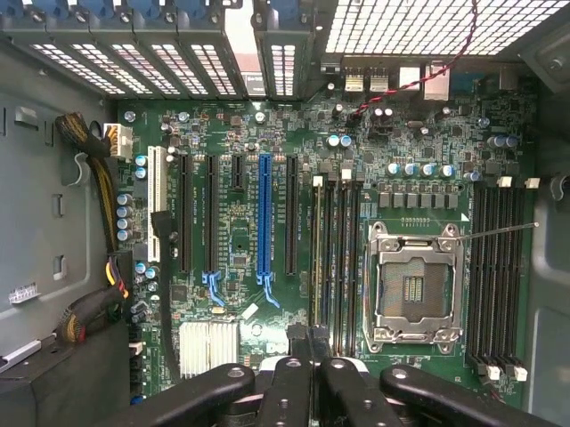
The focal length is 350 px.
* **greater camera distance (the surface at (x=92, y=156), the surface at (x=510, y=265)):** The surface at (x=510, y=265)
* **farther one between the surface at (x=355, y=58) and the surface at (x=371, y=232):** The surface at (x=371, y=232)
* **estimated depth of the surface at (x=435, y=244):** 27.0 centimetres
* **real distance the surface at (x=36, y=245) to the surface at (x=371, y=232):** 22.2 centimetres
